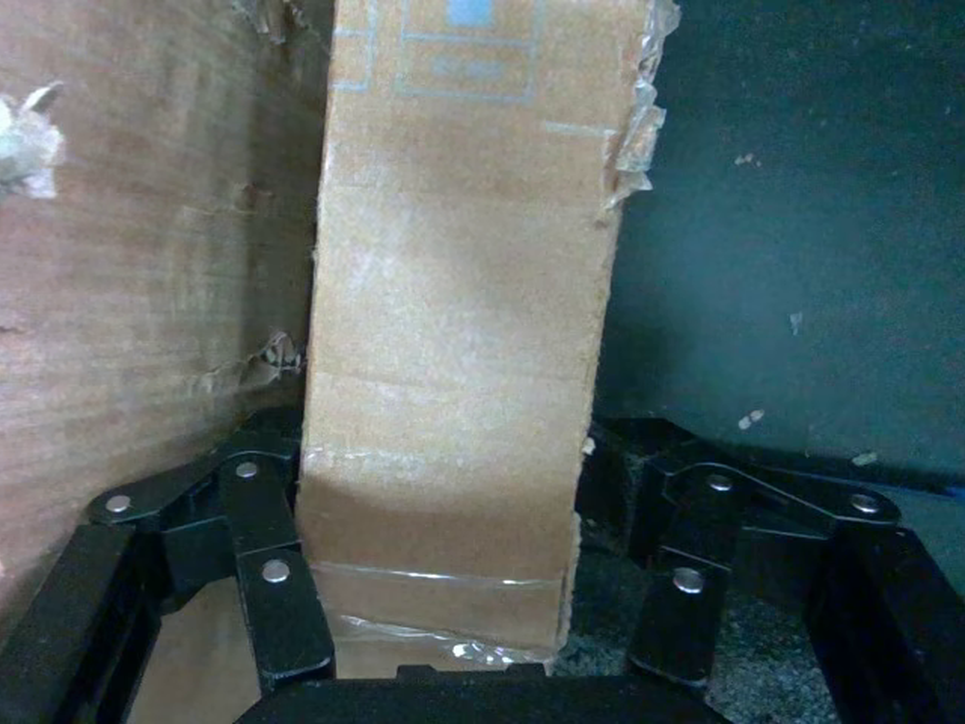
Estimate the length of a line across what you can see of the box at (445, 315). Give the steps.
Real size ≈ 5.3 cm
Edge pixels: (312, 297), (601, 337)
Size in the image = sqrt((601 - 312)^2 + (337 - 297)^2) = 292 px
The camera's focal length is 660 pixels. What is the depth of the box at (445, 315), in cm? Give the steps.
Distance = focal length * real size / size in the image = 660 * 5.3 / 292 = 12.0 cm
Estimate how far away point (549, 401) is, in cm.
12.0
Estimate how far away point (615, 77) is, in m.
0.110
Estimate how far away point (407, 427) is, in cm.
12.3
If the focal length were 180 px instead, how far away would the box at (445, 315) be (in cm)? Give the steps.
Distance = focal length * real size / size in the image = 180 * 5.3 / 292 = 3.3 cm
